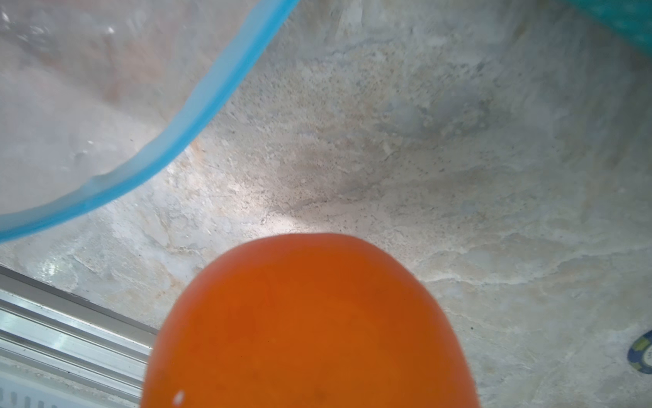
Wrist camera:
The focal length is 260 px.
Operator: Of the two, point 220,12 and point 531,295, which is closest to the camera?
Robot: point 220,12
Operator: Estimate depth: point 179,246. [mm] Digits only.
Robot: 158
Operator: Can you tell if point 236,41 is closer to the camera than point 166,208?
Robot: yep
